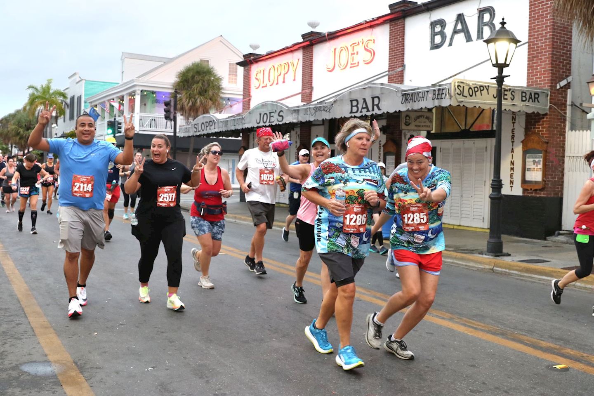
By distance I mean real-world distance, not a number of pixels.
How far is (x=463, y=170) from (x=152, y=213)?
38.6 feet

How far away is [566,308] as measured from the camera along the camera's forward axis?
7.36 metres

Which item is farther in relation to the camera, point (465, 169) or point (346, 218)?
point (465, 169)

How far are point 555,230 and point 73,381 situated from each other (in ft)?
40.6

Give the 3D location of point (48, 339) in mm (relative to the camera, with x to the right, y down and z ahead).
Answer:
(-2196, 1250, 5395)

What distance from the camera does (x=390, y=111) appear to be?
1453cm

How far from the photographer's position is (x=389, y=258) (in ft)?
28.1

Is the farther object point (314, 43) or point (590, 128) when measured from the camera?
point (314, 43)

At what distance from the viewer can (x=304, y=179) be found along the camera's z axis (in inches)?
263

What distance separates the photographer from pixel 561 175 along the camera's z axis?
14180 millimetres

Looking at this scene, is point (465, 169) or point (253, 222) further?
point (465, 169)

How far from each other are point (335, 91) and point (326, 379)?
58.1ft

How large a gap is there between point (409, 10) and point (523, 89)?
5789 mm

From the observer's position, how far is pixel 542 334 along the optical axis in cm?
602

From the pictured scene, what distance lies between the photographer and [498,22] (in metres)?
15.4

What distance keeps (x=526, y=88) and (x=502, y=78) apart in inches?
98.7

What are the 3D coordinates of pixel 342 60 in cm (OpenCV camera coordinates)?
(161, -479, 2128)

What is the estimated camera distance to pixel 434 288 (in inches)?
192

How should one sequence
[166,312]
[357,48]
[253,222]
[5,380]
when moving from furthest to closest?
[357,48] > [253,222] > [166,312] > [5,380]

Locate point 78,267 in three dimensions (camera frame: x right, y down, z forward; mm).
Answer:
(-2280, 724, 6352)

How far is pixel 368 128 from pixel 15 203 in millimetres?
22623

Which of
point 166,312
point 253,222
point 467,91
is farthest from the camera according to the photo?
point 467,91

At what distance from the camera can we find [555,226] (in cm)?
1412
